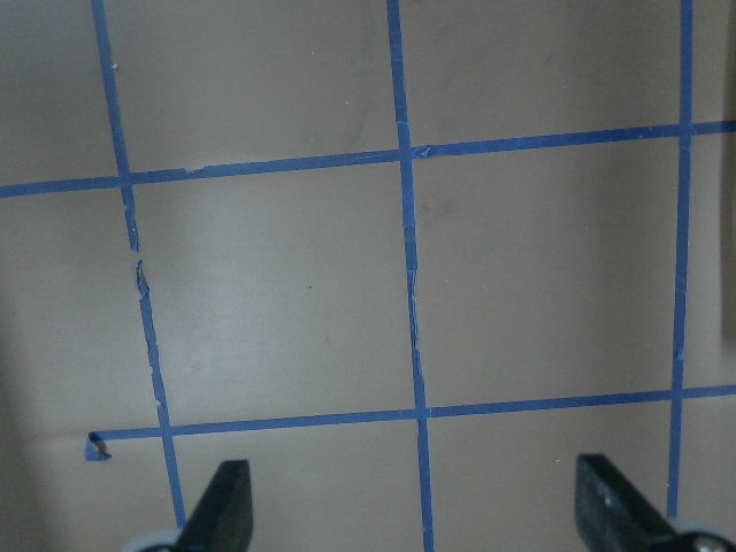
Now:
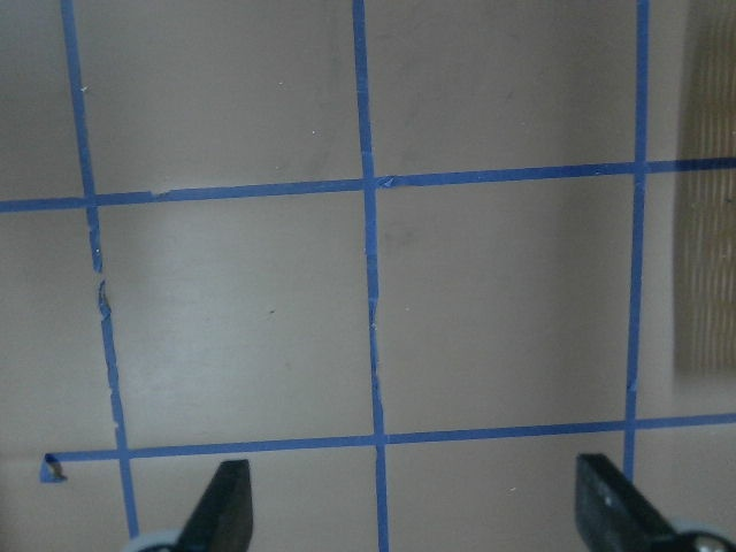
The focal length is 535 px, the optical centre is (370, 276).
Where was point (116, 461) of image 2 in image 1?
[159, 439]
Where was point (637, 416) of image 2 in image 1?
[684, 386]
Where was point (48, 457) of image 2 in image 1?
[92, 435]
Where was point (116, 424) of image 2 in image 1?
[158, 403]
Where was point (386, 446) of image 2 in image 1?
[428, 420]
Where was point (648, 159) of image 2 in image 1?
[693, 120]
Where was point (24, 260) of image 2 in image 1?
[62, 241]
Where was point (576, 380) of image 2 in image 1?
[620, 349]
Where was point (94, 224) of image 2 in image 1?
[130, 203]
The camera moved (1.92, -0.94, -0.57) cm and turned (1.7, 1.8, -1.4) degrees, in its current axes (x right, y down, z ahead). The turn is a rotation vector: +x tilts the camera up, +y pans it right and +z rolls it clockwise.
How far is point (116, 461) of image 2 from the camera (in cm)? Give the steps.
Same point in image 1: (159, 439)
Lens distortion: small
With the camera's turn undone = (159, 439) rotated by (-1.7, -1.8, 1.4) degrees = (133, 453)
Shift in x = 133 - 116 = 17 px
Pixels from centre = 133 - 370 = -237 px
Depth = (focal length * move right - pixels from centre * move ahead) / shift = (535 * 1.92 - (-237) * (-0.57)) / 17 = (1027.2 - 135.09) / 17 = 892.11 / 17 = 52.5 cm
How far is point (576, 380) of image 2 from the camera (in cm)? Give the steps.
Same point in image 1: (620, 349)
Lens distortion: small
With the camera's turn undone = (620, 349) rotated by (-1.7, -1.8, 1.4) degrees = (599, 370)
Shift in x = 599 - 576 = 23 px
Pixels from centre = 599 - 370 = 229 px
Depth = (focal length * move right - pixels from centre * move ahead) / shift = (535 * 1.92 - 229 * (-0.57)) / 23 = (1027.2 - (-130.53)) / 23 = 1157.73 / 23 = 50.3 cm
